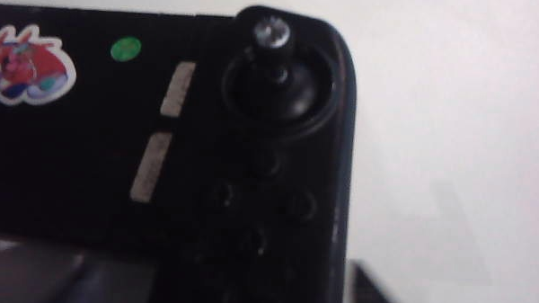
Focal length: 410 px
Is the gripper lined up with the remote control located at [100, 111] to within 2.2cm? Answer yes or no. No
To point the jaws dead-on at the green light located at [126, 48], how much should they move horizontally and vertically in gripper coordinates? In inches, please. Left 1.4in and up 1.2in
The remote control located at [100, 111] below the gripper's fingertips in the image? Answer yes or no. No
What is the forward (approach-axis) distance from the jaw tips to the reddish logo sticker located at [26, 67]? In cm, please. About 5.2cm
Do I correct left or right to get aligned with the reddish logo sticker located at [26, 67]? Left
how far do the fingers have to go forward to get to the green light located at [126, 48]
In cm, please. About 5.6cm
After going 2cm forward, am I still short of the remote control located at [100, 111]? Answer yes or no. Yes
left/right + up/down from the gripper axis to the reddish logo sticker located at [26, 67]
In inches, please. Left 2.6in and up 1.0in
